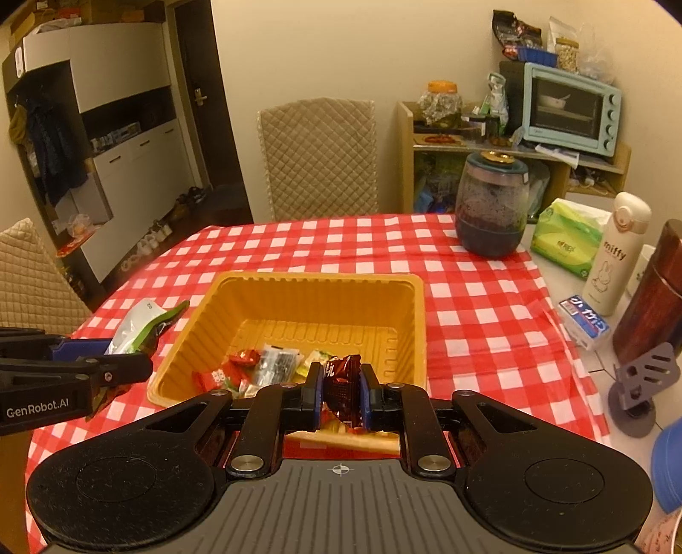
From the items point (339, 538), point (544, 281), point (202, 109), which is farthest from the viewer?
point (202, 109)

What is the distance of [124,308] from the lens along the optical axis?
49.0 cm

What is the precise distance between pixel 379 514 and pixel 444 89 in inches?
49.20

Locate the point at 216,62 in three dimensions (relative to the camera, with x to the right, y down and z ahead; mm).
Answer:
(-1168, -2175, 2227)

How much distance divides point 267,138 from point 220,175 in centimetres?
230.2

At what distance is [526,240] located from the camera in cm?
53.2

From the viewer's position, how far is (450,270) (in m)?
0.478

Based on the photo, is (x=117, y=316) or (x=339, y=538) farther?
(x=117, y=316)

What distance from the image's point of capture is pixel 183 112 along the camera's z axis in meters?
2.427

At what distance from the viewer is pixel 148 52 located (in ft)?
5.807

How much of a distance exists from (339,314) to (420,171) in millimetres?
990

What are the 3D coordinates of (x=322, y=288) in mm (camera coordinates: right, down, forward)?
(-23, -7, 392)

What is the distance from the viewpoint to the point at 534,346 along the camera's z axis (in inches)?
13.51

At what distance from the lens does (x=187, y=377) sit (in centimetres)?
32.3

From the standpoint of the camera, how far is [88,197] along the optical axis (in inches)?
66.22

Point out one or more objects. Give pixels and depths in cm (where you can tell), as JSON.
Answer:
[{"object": "orange plastic tray", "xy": [420, 324], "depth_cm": 31.4}, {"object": "white miffy bottle", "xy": [614, 256]}, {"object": "dark glass jar", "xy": [490, 205]}, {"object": "quilted chair", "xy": [318, 158], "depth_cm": 109.7}, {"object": "small blue box", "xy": [584, 324], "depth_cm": 32.8}, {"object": "green tissue pack", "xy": [567, 239], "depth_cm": 44.3}]

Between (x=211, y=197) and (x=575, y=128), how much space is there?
3015mm

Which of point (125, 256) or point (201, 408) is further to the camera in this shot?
point (125, 256)
